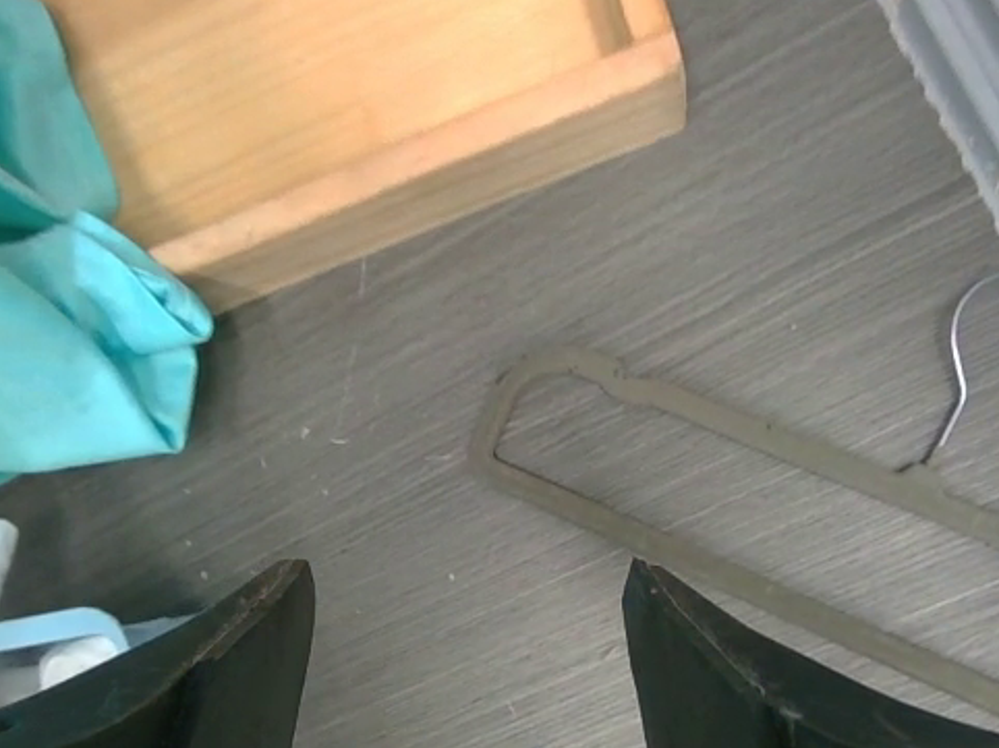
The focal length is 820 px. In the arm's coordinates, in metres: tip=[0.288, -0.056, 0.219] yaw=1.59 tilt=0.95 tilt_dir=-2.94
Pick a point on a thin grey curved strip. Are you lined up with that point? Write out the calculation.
Thin grey curved strip: at (915, 490)
Spot straight below the gripper: (593, 551)
Gap right in the picture ≈ 0.124 m
Gap up in the picture ≈ 0.025 m
Picture right, in the arm's axes = (cos(yaw), sin(yaw)) = (cos(1.59), sin(1.59)) = (-0.019, 1.000)
Picture up, in the arm's axes = (-sin(yaw), cos(yaw)) = (-1.000, -0.019)
Move = gap right × picture right + gap up × picture up = 0.124 × (-0.019, 1.000) + 0.025 × (-1.000, -0.019) = (-0.027, 0.124) m
Target = tip + move = (0.288, -0.056) + (-0.027, 0.124) = (0.261, 0.068) m
Length of the move = √((-0.027)² + 0.124²) = 0.127 m
Lined up (within 0.02 m)? 0.127 ≥ 0.02, so no
